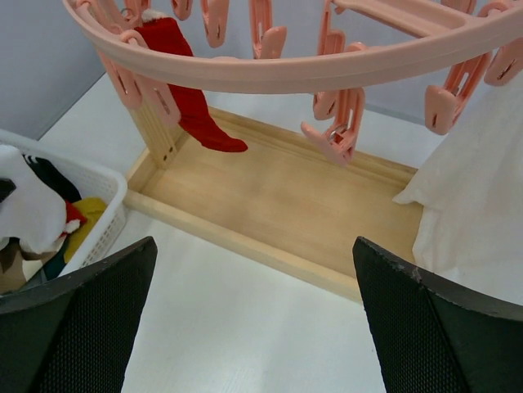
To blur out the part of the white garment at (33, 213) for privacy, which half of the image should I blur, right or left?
left

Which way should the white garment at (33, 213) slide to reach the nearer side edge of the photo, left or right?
left

